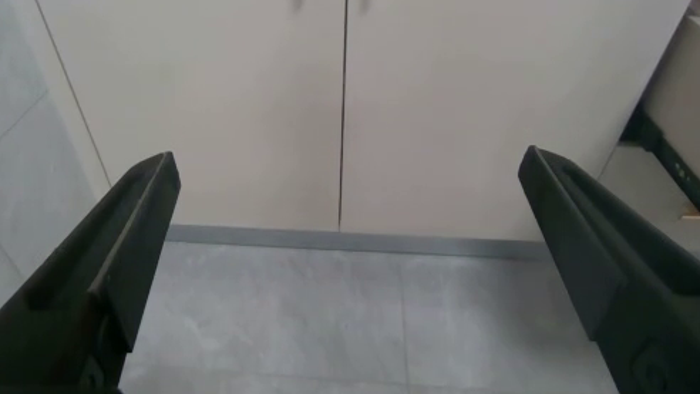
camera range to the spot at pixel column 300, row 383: 79.0 cm
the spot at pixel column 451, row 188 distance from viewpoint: 79.5 cm
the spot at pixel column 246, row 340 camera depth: 84.1 cm
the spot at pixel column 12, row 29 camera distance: 57.6 cm
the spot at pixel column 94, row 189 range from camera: 80.6 cm
